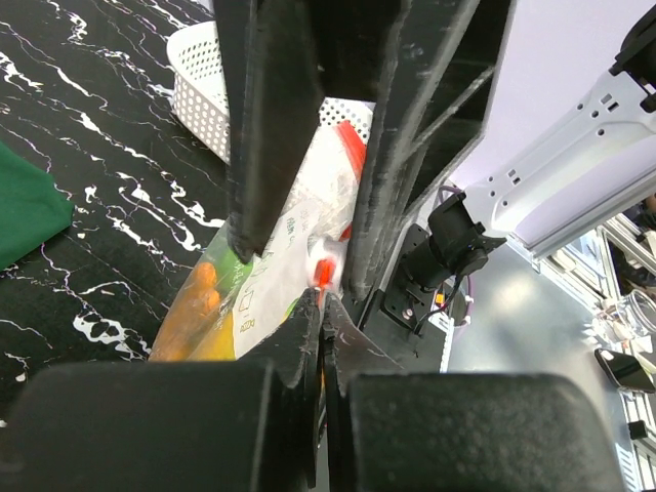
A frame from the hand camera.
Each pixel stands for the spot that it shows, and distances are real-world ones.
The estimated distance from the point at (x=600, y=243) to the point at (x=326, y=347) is 1.222 m.
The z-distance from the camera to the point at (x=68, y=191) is 0.394 m.
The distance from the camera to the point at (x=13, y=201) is 0.342 m.
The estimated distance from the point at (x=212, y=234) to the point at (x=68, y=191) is 0.147 m.
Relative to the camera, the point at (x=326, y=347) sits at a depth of 0.095 m.
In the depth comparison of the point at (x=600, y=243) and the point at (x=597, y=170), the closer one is the point at (x=597, y=170).
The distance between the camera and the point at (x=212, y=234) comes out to 0.456 m.
